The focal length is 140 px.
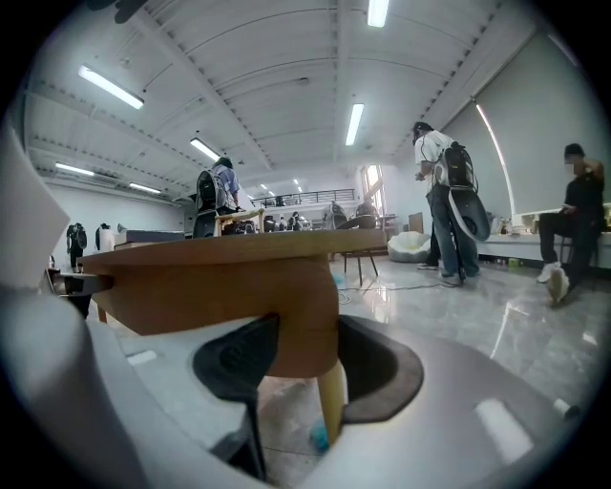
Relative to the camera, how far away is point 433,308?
26.08 inches

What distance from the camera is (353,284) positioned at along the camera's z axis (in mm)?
1380

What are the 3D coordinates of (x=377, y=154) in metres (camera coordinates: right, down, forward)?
(2.161, -2.703, 3.719)

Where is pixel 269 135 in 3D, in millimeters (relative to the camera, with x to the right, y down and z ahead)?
(-843, -2482, 2809)

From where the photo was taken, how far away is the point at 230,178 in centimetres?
143.3

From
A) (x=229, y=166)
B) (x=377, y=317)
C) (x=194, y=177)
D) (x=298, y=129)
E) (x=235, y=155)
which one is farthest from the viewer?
(x=194, y=177)

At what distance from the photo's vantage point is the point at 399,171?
3.577m

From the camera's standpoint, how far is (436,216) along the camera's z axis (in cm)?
101.4

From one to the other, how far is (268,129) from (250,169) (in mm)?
1818

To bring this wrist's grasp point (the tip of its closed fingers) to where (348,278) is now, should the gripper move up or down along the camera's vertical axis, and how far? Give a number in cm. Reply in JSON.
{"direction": "down", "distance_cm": 35.7}

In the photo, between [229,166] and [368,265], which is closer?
[229,166]

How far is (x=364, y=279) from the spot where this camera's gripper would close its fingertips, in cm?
159.2

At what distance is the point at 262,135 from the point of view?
2766mm

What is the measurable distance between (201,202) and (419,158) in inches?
88.61

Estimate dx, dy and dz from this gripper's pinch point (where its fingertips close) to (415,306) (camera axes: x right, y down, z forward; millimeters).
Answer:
(712, 354, 650)

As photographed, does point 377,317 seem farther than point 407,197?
No

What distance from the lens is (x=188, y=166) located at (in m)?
3.189

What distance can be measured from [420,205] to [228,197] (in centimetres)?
406.0

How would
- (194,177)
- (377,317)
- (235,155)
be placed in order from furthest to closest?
(194,177)
(235,155)
(377,317)

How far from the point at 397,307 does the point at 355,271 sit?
109.5 cm

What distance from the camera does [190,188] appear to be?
442.0 centimetres

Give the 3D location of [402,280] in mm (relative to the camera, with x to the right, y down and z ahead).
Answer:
(984, 382, 1298)

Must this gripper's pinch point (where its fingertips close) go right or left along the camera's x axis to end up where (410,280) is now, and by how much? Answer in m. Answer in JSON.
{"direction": "right", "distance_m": 1.074}

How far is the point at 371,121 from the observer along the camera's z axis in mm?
2434

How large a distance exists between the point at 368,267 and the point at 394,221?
3.154 metres

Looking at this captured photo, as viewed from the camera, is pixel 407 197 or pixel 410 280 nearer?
pixel 410 280

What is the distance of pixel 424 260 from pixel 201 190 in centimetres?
325.0
